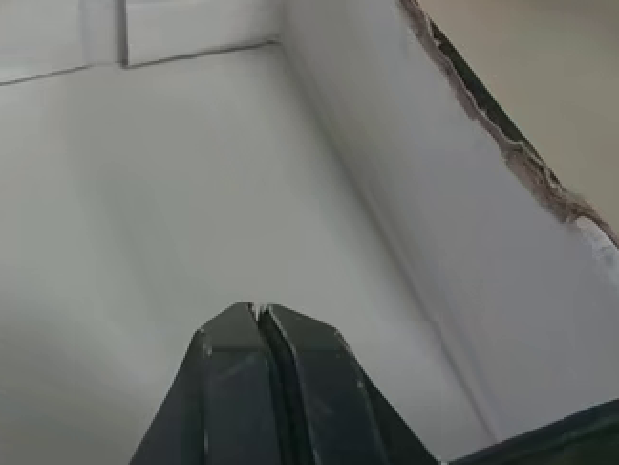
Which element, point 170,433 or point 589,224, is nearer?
point 170,433

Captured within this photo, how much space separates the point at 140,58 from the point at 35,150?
42 millimetres

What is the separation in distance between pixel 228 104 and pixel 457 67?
0.07m

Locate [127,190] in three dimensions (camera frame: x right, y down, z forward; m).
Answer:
(-0.044, -0.010, 0.178)

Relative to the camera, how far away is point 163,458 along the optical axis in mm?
66

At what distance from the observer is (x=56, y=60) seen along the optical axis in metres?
0.20

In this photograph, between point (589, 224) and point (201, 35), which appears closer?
point (589, 224)

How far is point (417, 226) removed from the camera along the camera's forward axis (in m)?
0.17

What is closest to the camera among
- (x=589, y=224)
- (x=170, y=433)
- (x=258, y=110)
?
(x=170, y=433)

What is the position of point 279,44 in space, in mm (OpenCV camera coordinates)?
(-9, -55, 225)

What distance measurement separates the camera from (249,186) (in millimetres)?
184

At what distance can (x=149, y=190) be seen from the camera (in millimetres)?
179

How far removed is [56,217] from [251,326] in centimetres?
9.9

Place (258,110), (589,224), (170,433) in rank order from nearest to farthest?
(170,433) → (589,224) → (258,110)

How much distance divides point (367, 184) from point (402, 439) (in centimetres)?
12.3

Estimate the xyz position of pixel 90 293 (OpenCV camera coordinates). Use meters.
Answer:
(-0.046, 0.013, 0.154)

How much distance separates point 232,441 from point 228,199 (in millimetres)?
119

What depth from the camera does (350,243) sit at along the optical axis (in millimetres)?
177

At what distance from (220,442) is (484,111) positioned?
9.9cm

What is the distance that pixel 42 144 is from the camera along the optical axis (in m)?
0.19

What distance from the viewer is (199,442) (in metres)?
0.07

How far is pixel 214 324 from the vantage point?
85mm
